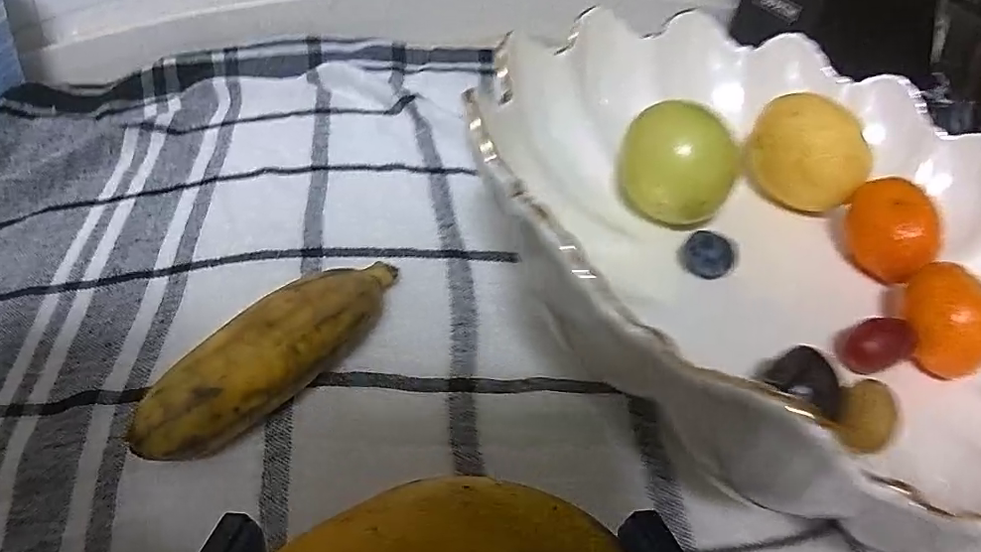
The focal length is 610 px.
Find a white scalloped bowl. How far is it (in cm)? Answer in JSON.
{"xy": [561, 142], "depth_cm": 22.7}
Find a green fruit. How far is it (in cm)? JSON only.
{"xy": [677, 162], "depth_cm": 20.7}
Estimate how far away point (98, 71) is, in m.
0.347
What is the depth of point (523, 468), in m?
0.169
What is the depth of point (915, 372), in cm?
18.2
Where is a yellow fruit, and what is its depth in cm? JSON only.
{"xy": [809, 152], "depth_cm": 21.6}
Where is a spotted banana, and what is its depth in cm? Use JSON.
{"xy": [258, 360], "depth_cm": 16.5}
